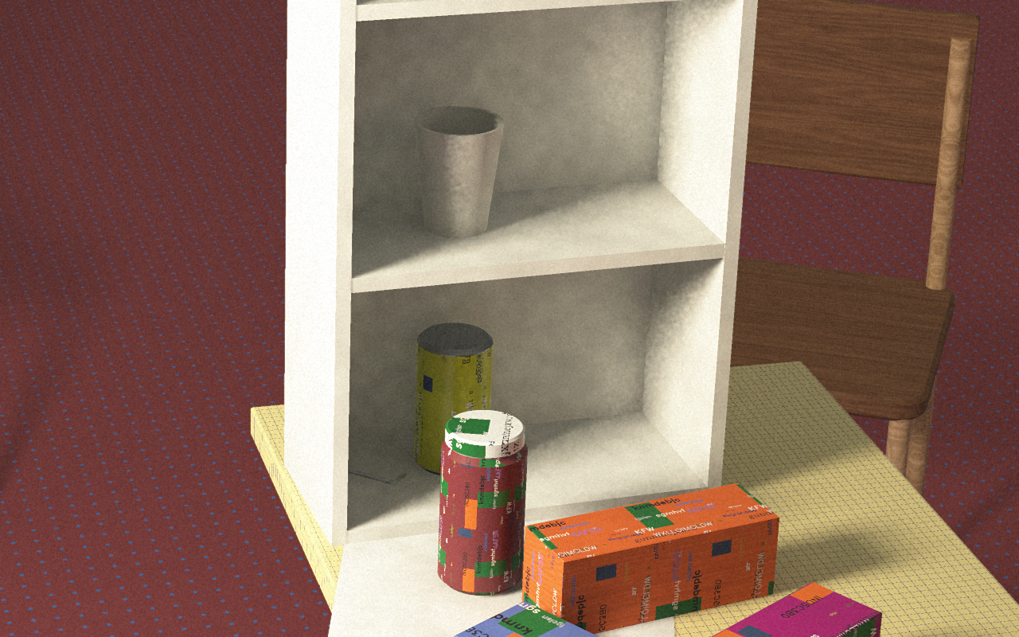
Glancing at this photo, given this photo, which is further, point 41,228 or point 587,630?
point 41,228

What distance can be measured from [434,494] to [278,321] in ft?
8.076

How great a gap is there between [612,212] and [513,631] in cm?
42.3

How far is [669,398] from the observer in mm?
2571

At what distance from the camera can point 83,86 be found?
19.657 ft

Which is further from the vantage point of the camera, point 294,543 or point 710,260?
point 294,543

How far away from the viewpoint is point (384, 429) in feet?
8.397

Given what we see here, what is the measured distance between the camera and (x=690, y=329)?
2505mm

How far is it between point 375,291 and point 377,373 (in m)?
0.080

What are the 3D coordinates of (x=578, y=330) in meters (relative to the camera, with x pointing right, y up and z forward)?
(0.062, -0.010, 2.584)

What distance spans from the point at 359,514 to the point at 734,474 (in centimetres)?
35.5

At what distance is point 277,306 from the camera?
496.1 centimetres

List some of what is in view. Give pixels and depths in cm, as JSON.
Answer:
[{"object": "cup", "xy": [457, 168], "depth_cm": 236.6}, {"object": "box", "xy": [652, 559], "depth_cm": 228.1}]

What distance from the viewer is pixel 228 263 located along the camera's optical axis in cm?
513.1

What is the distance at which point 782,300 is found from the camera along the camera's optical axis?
3.888 m

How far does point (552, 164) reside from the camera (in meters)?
2.509

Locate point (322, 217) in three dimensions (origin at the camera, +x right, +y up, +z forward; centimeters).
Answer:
(-15.2, 8.2, 232.7)
